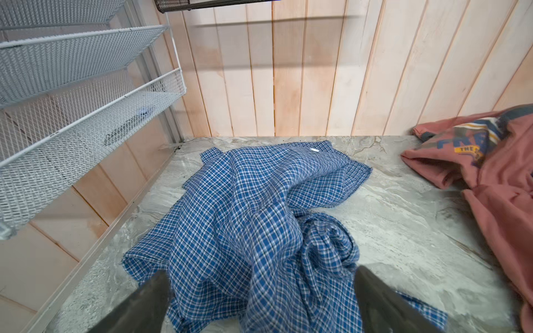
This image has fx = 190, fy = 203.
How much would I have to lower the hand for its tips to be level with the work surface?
14.3 centimetres.

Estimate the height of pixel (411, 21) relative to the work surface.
19.8 centimetres.

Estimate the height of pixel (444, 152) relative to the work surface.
5.5 centimetres.

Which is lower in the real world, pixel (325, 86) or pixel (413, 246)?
Pixel (413, 246).

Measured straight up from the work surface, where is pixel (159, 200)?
0.0 centimetres.

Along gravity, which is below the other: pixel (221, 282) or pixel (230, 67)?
Pixel (221, 282).

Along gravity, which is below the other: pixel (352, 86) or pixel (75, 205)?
Pixel (75, 205).

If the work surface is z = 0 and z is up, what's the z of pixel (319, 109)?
5.1 centimetres.

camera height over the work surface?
24.1 centimetres.

